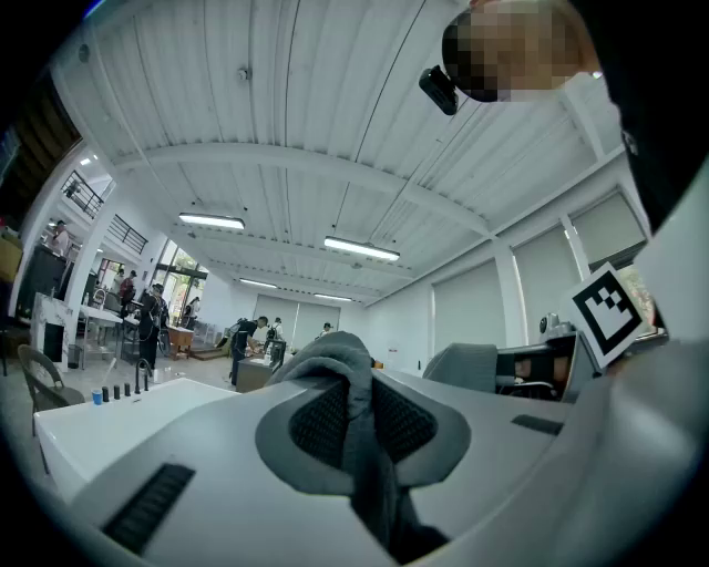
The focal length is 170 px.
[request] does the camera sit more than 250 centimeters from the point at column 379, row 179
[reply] no
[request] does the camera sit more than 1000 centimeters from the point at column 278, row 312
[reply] no
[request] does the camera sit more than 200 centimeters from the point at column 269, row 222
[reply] yes
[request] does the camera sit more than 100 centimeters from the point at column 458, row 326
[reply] yes
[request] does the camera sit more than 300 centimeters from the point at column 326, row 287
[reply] yes
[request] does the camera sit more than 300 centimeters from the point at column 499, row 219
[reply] no
